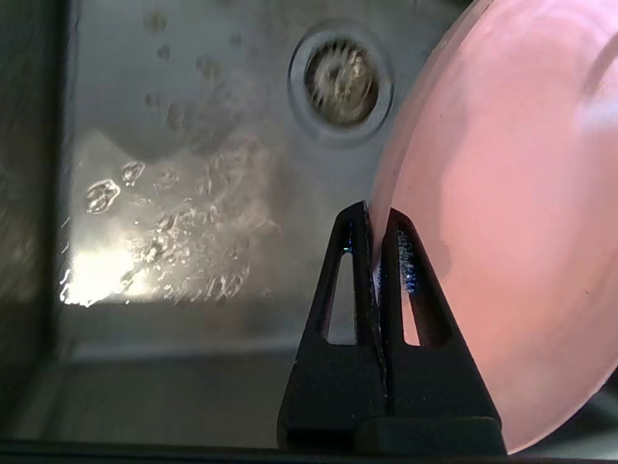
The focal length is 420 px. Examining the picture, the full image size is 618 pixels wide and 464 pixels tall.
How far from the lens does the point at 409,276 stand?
0.349 feet

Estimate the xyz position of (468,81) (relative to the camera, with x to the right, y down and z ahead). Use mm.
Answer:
(54, -51, 139)

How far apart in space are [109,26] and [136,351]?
0.269 m

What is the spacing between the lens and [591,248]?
0.200 meters

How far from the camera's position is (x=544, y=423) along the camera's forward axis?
0.599ft

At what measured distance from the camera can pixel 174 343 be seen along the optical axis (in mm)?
385

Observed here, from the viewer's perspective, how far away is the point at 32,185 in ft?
0.936

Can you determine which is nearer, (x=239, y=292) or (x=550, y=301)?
(x=550, y=301)

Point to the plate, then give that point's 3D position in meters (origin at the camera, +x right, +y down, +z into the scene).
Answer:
[532,212], at (0.097, -0.008, 0.177)

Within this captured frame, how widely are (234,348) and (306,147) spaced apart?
0.210 metres

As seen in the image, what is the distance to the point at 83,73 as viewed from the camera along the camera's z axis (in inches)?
13.22

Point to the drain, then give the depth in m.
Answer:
[341, 80], 0.429 m

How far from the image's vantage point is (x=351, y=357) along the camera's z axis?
0.273 feet

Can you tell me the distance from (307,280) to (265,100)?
184mm

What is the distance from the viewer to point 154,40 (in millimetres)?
355

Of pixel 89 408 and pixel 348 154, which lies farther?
pixel 348 154

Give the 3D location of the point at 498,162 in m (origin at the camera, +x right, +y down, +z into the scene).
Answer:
(0.074, -0.027, 0.160)

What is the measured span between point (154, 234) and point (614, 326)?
0.339 meters

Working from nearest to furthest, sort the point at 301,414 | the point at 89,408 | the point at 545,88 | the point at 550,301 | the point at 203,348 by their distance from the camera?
1. the point at 301,414
2. the point at 545,88
3. the point at 550,301
4. the point at 89,408
5. the point at 203,348
